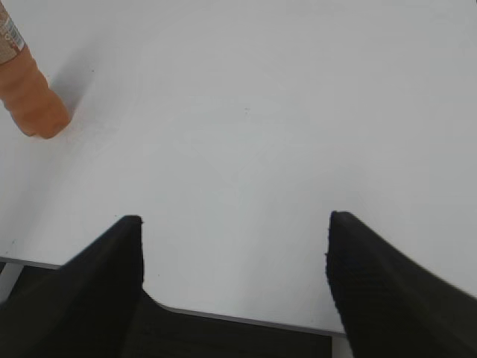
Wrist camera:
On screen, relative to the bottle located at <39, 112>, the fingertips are lower.
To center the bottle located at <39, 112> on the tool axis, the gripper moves 22.2 centimeters to the left and 4.6 centimeters down.
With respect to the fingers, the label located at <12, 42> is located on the left.
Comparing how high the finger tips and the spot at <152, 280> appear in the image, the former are higher.
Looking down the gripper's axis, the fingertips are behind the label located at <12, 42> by 26.8 centimeters.
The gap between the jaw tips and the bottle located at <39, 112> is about 39.1 centimeters.
